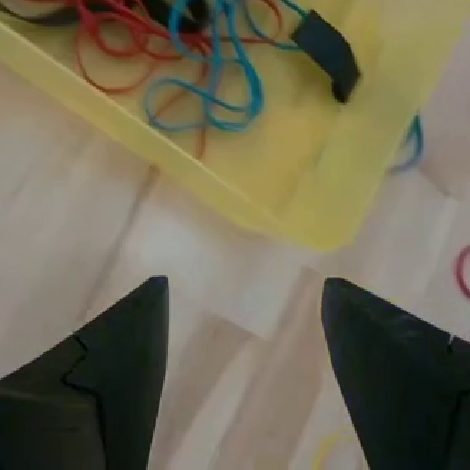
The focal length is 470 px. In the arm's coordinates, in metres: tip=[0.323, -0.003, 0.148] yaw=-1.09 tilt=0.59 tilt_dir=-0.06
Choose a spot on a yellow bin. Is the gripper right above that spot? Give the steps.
Yellow bin: pixel (290, 175)
Spot straight below the gripper: (138, 292)
Offset right in the picture ≈ 0.087 m
Offset up in the picture ≈ 0.067 m
Picture right, in the arm's axes = (cos(yaw), sin(yaw)) = (cos(-1.09), sin(-1.09)) = (0.462, -0.887)
Picture up, in the arm's axes = (-sin(yaw), cos(yaw)) = (0.887, 0.462)
Move = offset right × picture right + offset up × picture up = 0.087 × (0.462, -0.887) + 0.067 × (0.887, 0.462) = (0.100, -0.046) m
Target = tip + move = (0.323, -0.003) + (0.100, -0.046) = (0.423, -0.049) m
Length of the move = √(0.100² + (-0.046)²) = 0.110 m
Lined up (within 0.02 m)? 0.110 ≥ 0.02, so no
